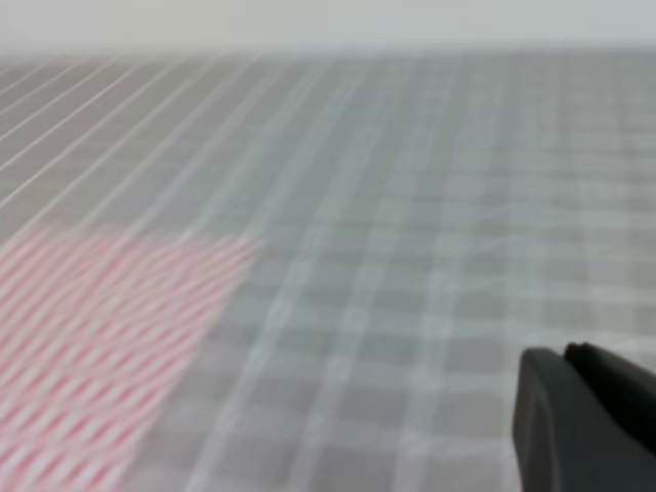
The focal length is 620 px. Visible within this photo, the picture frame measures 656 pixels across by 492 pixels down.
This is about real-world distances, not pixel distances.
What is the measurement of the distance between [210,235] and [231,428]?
166 millimetres

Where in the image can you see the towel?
(97, 339)

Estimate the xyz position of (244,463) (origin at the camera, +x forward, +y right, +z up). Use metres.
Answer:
(0.275, -0.032, -0.087)

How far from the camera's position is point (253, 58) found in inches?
26.45

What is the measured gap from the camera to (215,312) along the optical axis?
1.181ft

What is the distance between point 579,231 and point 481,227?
58mm

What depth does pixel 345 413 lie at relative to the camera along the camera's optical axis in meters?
0.291

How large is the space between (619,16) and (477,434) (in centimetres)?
47.4

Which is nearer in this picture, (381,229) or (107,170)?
(381,229)

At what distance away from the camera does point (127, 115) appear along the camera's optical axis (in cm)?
58.6

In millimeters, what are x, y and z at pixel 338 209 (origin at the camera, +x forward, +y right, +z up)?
(430, 15, 38)

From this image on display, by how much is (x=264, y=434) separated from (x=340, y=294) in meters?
0.103

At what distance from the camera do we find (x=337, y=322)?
1.124 feet

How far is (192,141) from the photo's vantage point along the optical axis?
1.742ft

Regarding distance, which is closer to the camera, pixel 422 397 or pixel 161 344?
pixel 422 397

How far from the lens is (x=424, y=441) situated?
0.276 metres

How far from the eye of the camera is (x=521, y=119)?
1.662ft

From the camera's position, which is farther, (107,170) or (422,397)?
(107,170)
